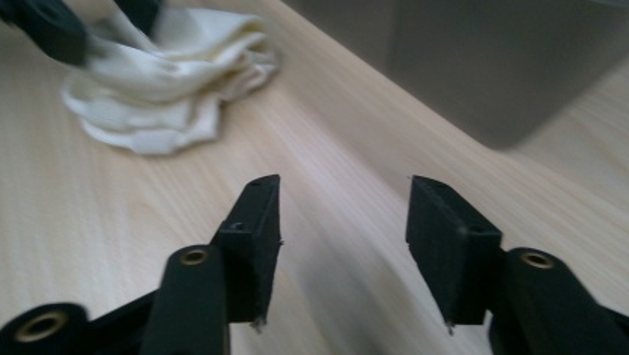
1. What is the direct line distance between the surface at (45, 271) and the surface at (240, 50) in m?
0.122m
2. Can you tell if the surface at (393, 12) is closer to the camera than the surface at (271, 301)?
no
3. Could you work out the distance between the surface at (271, 301) and the surface at (366, 212) in m?
0.050m
4. What's the depth of the surface at (366, 212) in this frame in m?
0.134m
5. What is the distance between the camera and the surface at (80, 84) in m?
0.145m
